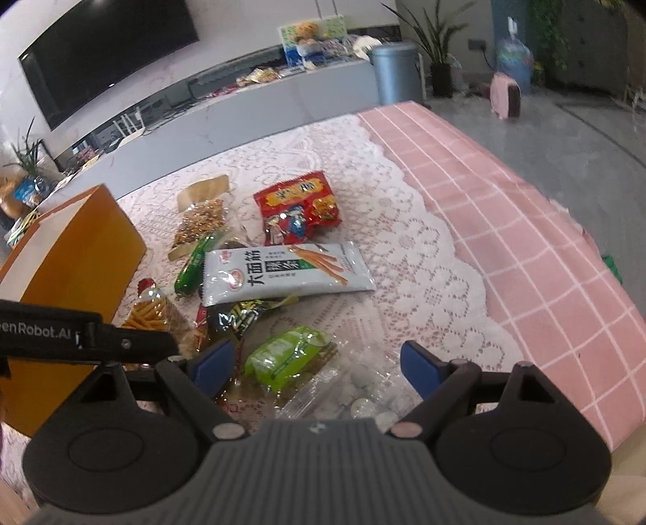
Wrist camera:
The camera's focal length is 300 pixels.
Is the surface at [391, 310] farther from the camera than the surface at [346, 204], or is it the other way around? The surface at [346, 204]
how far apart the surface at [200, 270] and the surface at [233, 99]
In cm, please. 146.9 cm
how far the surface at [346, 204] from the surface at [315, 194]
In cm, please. 3.8 cm
